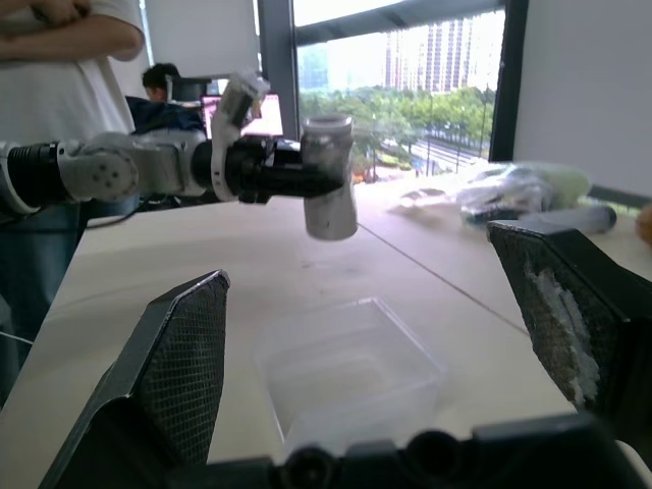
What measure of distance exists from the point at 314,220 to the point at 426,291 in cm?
14.0

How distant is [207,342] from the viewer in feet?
0.285

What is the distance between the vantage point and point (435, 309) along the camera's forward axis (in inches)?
14.97

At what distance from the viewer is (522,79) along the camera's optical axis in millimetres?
824

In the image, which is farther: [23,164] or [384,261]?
[384,261]

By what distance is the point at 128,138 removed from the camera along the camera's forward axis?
0.357m

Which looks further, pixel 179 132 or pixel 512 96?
pixel 512 96

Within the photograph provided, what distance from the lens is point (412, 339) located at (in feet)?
1.081

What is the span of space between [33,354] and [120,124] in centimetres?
84.2

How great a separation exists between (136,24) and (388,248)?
80.8cm

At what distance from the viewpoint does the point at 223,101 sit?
0.346 meters

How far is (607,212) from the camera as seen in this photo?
21.41 inches

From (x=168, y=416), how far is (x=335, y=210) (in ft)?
1.064

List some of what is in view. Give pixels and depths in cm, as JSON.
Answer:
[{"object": "person", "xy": [61, 46], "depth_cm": 87.0}]

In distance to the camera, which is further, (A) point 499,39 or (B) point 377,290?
(A) point 499,39

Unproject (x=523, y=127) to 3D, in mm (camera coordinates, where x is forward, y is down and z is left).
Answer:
(826, -247, -421)

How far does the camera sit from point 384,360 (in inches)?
12.23

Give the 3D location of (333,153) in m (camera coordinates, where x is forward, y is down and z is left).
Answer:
(0.353, -0.082, -0.011)
